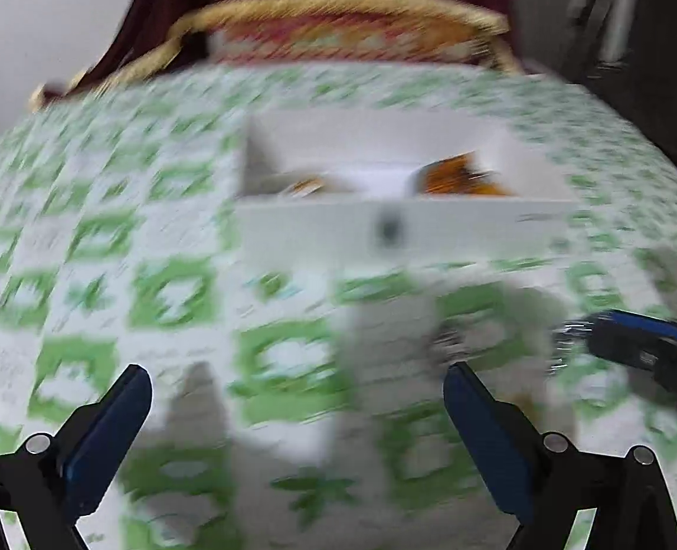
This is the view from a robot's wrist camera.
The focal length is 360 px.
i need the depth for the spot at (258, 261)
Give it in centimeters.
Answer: Approximately 16.8 cm
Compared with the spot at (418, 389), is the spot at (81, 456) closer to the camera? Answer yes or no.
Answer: Yes
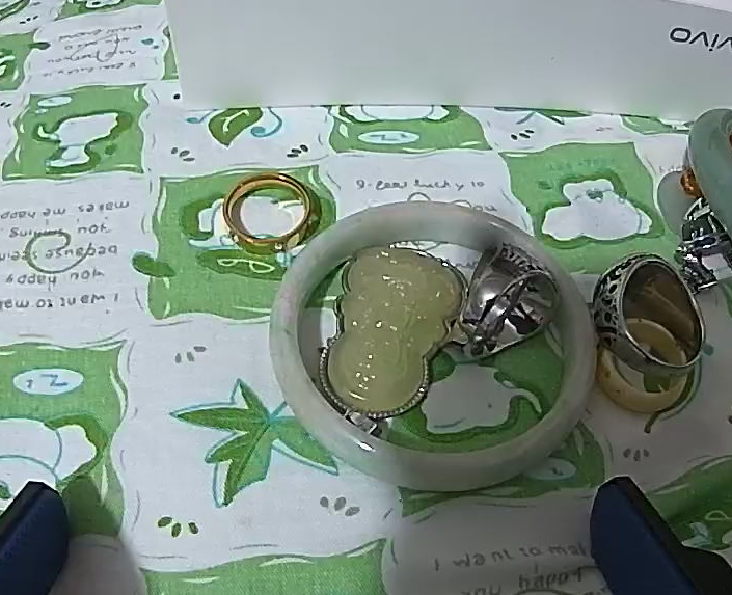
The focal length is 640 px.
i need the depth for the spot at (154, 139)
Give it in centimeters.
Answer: Approximately 16.9 cm
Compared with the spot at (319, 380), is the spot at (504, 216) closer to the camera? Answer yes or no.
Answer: No
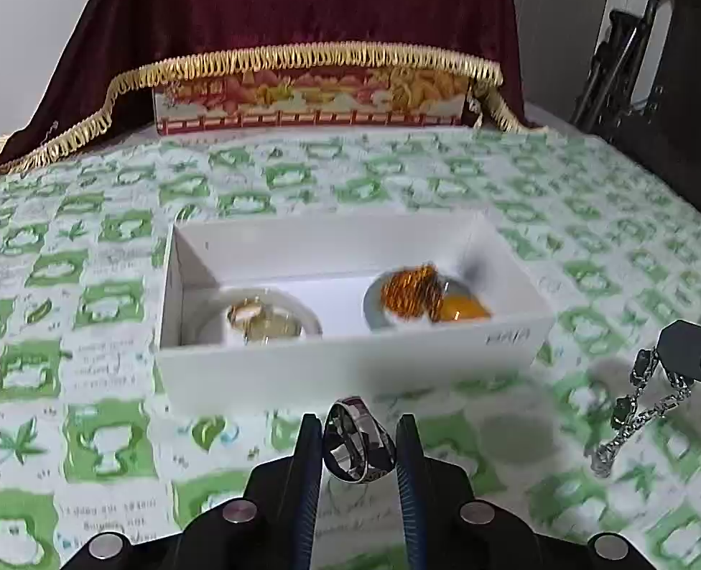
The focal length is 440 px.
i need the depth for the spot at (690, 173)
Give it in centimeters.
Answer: Approximately 57.7 cm
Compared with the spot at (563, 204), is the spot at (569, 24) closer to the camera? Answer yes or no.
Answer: No
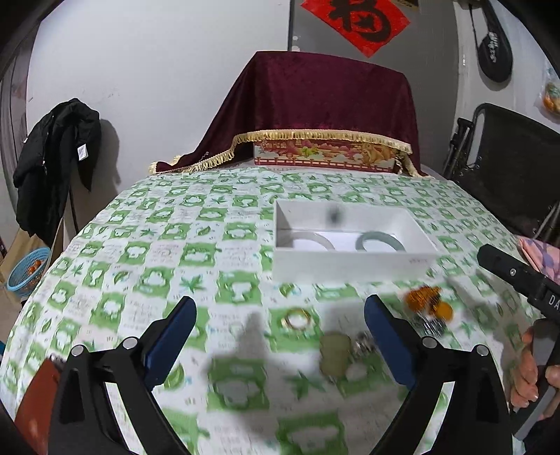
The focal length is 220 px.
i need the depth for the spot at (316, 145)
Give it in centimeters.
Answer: Approximately 51.9 cm
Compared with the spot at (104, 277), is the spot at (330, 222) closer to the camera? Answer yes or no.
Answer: No
